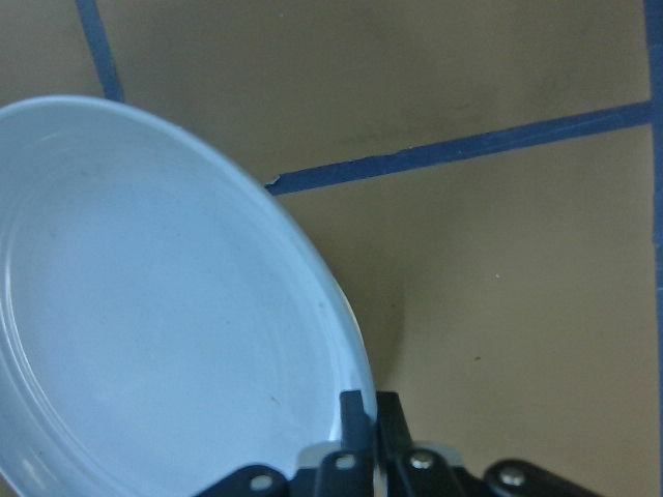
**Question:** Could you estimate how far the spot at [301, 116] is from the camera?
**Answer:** 22.7 cm.

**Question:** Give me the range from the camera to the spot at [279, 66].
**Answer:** 22.2 cm.

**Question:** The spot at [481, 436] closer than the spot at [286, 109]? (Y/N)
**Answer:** N.

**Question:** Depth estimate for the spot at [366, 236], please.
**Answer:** 24.0 cm.

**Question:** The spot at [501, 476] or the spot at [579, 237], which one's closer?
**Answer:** The spot at [501, 476].

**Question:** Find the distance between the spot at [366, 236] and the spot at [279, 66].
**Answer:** 9.0 cm.

